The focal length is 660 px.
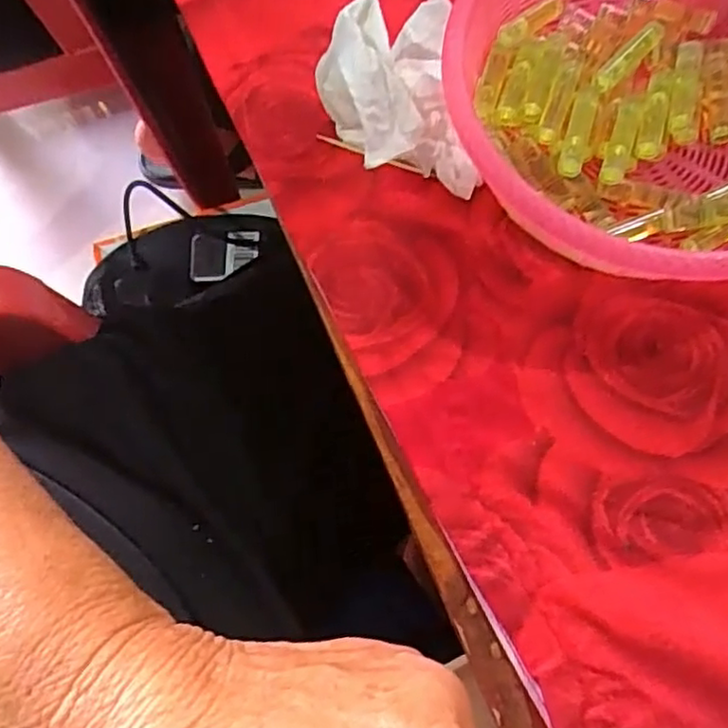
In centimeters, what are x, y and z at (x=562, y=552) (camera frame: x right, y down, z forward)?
(7.3, 7.0, 24.5)

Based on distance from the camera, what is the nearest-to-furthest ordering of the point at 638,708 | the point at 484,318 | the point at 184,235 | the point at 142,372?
the point at 638,708, the point at 484,318, the point at 142,372, the point at 184,235

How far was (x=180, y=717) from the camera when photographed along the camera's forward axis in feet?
0.461

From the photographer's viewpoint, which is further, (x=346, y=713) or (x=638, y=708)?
(x=638, y=708)

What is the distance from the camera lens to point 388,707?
149mm

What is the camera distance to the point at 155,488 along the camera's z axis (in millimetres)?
311

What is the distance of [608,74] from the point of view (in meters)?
0.288

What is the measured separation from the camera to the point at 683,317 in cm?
26.9

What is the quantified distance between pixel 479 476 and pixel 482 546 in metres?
0.026

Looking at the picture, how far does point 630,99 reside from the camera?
28.6 cm

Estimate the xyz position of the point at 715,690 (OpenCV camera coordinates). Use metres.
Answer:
(0.121, 0.113, 0.229)

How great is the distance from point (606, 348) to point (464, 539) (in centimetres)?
9.5

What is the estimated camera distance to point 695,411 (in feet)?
0.854

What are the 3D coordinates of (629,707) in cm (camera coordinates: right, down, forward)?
(9.2, 11.9, 22.9)

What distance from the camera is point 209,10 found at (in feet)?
1.048

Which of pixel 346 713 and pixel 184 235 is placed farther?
pixel 184 235

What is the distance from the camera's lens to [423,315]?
274mm

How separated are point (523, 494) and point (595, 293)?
0.087m

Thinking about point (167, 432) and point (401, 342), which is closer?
point (401, 342)

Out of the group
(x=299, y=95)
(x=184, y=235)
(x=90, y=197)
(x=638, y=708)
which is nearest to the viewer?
(x=638, y=708)

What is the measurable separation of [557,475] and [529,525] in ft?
0.074

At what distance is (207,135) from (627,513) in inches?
25.10

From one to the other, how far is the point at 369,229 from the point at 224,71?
0.105 metres
